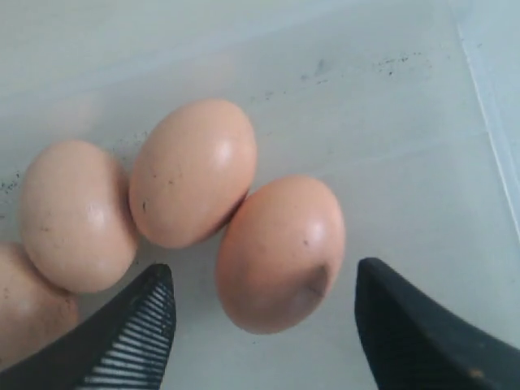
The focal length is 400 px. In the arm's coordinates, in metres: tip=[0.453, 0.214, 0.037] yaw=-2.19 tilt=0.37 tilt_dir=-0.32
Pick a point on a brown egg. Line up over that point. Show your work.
Brown egg: at (196, 162)
Spot straight below the gripper: (265, 286)
Gap right in the picture ≈ -0.023 m
Gap up in the picture ≈ 0.038 m
Picture right, in the arm's axes = (cos(yaw), sin(yaw)) = (cos(-2.19), sin(-2.19)) = (-0.580, -0.814)
Picture up, in the arm's axes = (-sin(yaw), cos(yaw)) = (0.814, -0.580)
Move = gap right × picture right + gap up × picture up = -0.023 × (-0.580, -0.814) + 0.038 × (0.814, -0.580) = (0.044, -0.003) m
Target = tip + move = (0.453, 0.214) + (0.044, -0.003) = (0.497, 0.211) m
Length of the move = √(0.044² + (-0.003)²) = 0.044 m
Lined up already (within 0.02 m)? 0.044 ≥ 0.02, so no
